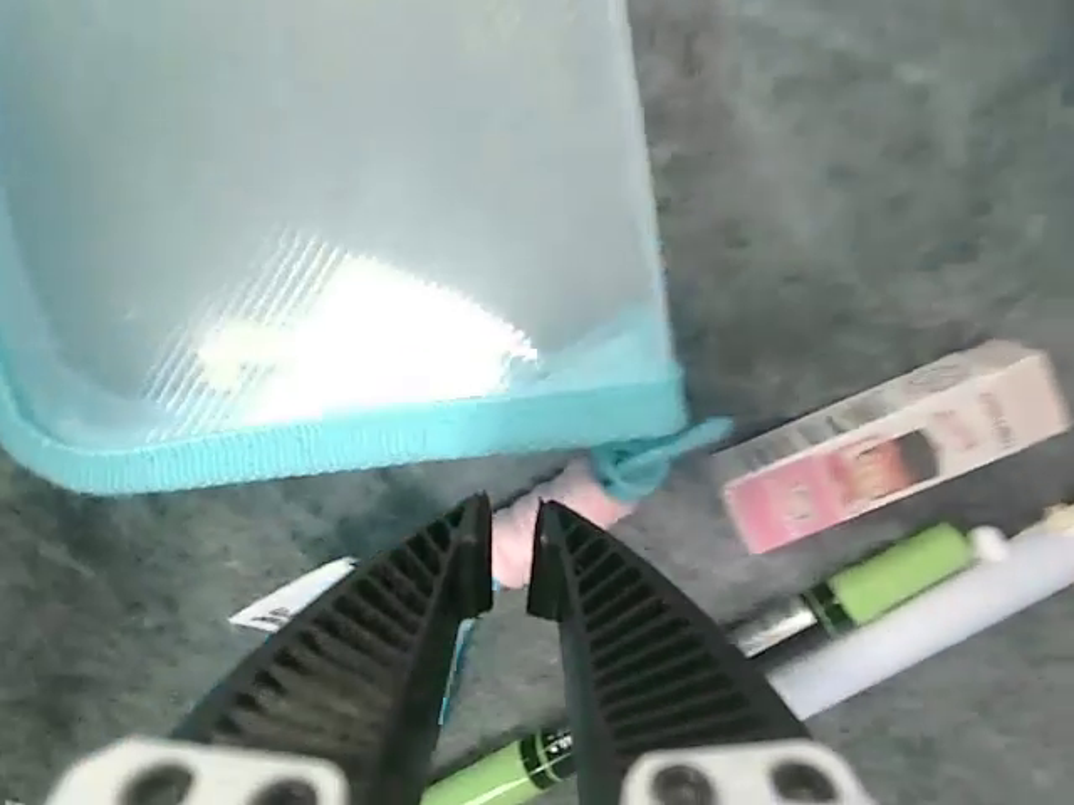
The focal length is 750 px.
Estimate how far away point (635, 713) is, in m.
0.086
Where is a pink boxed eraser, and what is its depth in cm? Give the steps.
Pixel: (982, 403)
Edges: (870, 390), (912, 494)
Span in pixels = sqrt((912 - 870)^2 + (494 - 390)^2) = 112 px
Actual span: about 2.1 cm
Distance from the camera = focal length * actual span / span in pixels = 750 * 2.1 / 112 = 14.1 cm
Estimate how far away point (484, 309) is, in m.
0.146
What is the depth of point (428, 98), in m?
0.136
